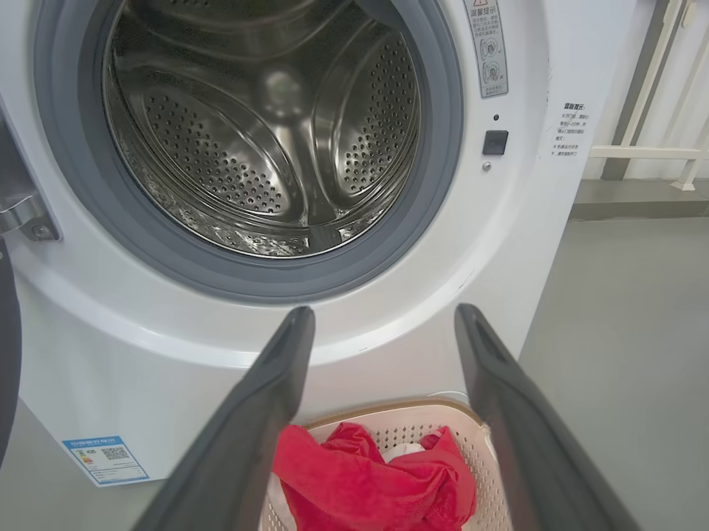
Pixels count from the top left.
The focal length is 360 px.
Prompt: In terms of distance from the camera, by what margin does the spot at column 707, row 29 exceed the spot at column 125, row 265?
1) 377 mm
2) 220 mm
3) 645 mm
4) 129 mm
Response: 3)

Prompt: Depth reading at the spot at column 689, row 494?
1) 472 mm
2) 758 mm
3) 1217 mm
Response: 1)

Prompt: How far does the spot at column 450, row 180 lie from the point of view of this shot?
1) 162 mm
2) 725 mm
3) 1536 mm
4) 342 mm
Response: 4)

Prompt: What distance separates the spot at column 1, row 224 from the camera?
1) 544 mm
2) 280 mm
Response: 2)

Prompt: Looking at this photo, what's the depth of the spot at column 346, row 501?
1) 368 mm
2) 649 mm
Response: 1)

Prompt: What's the camera's distance to the spot at column 266, row 262?
1) 414 mm
2) 3074 mm
3) 1576 mm
4) 808 mm
Response: 1)

